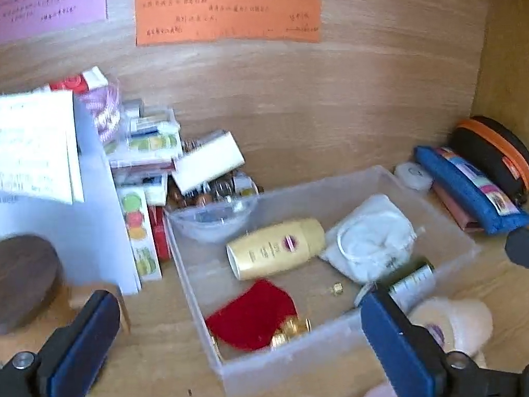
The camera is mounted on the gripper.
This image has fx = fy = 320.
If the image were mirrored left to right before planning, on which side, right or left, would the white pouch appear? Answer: left
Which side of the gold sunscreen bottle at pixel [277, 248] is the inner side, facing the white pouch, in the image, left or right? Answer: right
